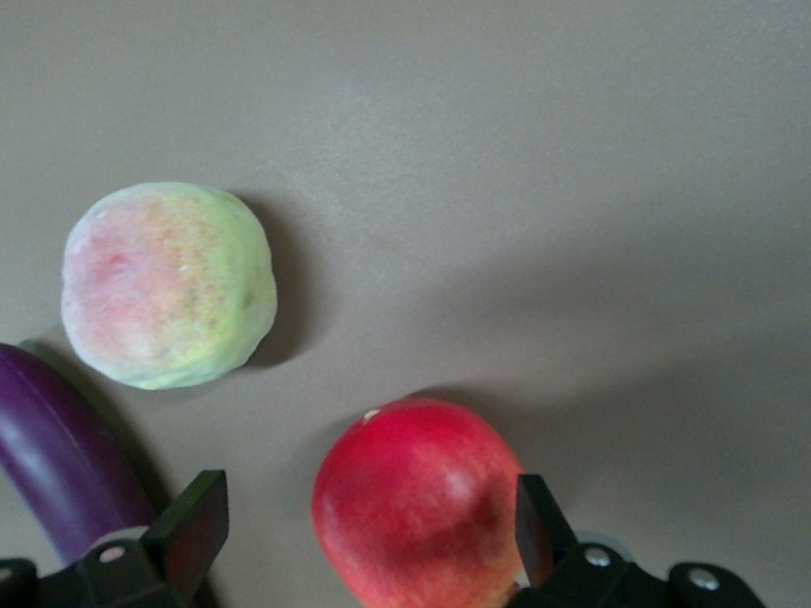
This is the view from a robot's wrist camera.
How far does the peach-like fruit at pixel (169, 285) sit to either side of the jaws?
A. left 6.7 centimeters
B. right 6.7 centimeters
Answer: A
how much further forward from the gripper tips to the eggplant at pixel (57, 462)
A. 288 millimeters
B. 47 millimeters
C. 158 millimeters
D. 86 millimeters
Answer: B
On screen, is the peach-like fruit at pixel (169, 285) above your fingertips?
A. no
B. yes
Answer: B
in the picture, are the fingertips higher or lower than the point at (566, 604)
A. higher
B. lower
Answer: A
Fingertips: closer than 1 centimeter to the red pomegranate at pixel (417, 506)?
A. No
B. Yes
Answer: A
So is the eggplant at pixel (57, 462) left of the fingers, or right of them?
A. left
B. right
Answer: A
